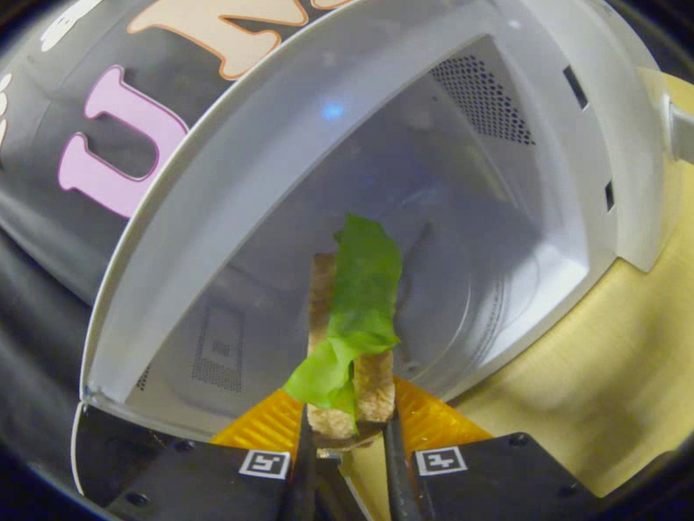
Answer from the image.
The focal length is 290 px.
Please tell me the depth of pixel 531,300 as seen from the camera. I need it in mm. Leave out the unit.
170

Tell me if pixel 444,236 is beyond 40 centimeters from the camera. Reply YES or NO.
NO

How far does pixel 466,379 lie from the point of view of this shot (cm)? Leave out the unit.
17.7

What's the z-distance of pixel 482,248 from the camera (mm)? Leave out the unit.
219

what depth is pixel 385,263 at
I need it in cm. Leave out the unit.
11.8

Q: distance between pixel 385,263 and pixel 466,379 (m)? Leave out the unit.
0.135

